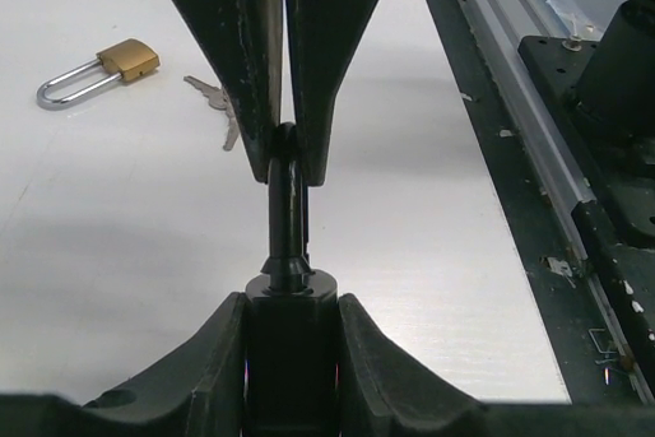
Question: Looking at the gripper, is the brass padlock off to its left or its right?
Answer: Left.

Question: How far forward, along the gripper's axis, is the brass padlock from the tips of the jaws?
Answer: That'd be 0.199 m.

